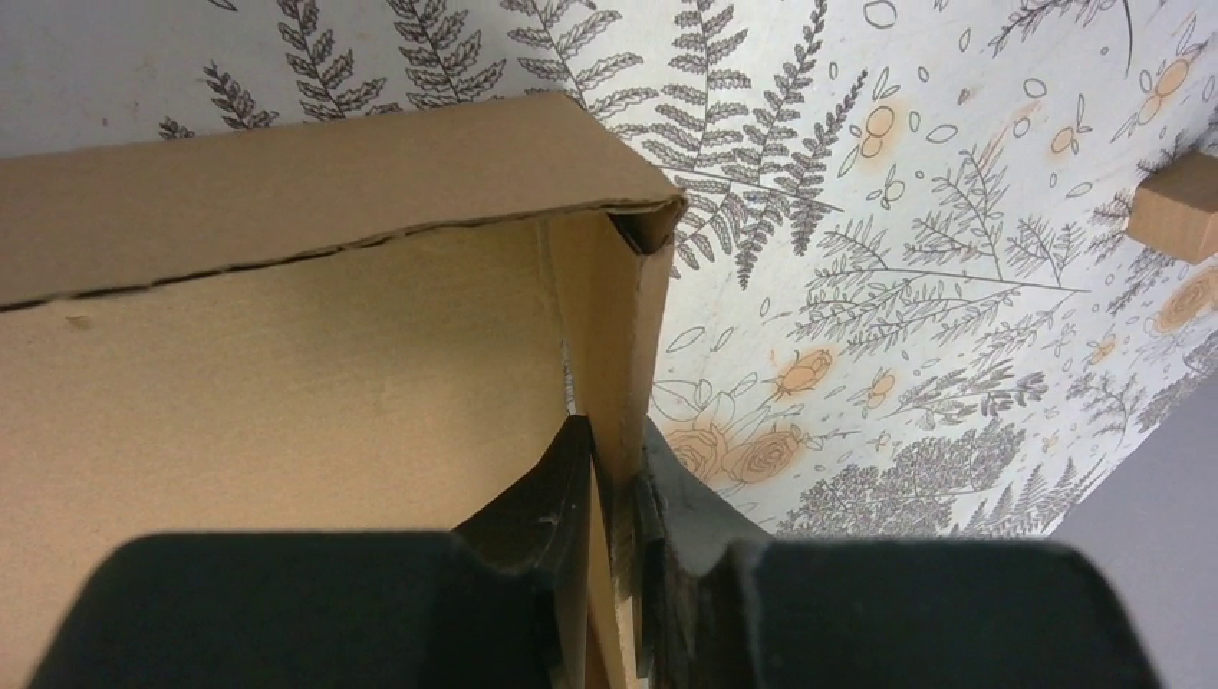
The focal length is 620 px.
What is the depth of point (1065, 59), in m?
0.172
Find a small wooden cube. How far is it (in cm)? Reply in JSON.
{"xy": [1174, 223], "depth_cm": 21.9}
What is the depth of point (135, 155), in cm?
9.8
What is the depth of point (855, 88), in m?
0.151
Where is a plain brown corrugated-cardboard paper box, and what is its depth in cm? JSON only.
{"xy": [298, 294], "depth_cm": 12.4}
